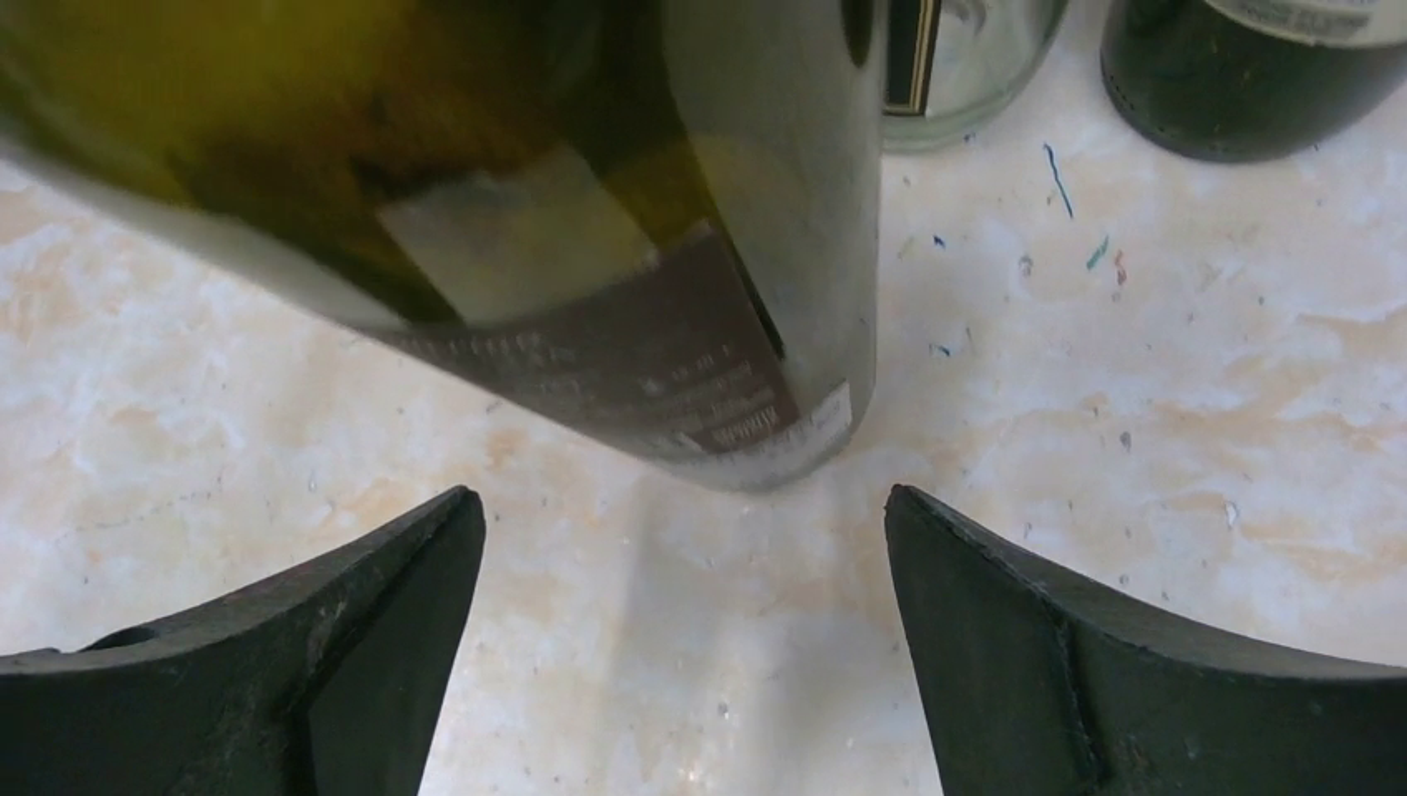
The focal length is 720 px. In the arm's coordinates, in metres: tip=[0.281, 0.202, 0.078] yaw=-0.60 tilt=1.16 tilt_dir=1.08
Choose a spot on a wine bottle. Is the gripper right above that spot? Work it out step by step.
Wine bottle: pixel (1243, 78)
Going straight down, the gripper lands at: (740, 532)
Error right in the image ≈ 0.132 m
Error up in the image ≈ 0.101 m
Image right, in the arm's axes = (cos(yaw), sin(yaw)) = (cos(-0.60), sin(-0.60)) = (0.825, -0.565)
Image up, in the arm's axes = (-sin(yaw), cos(yaw)) = (0.565, 0.825)
Move = error right · image right + error up · image up = 0.132 · (0.825, -0.565) + 0.101 · (0.565, 0.825) = (0.166, 0.009) m
Goal = tip + move = (0.281, 0.202) + (0.166, 0.009) = (0.447, 0.211) m
Length of the move = √(0.166² + 0.009²) = 0.166 m
Lined up (within 0.02 m)? 0.166 ≥ 0.02, so no
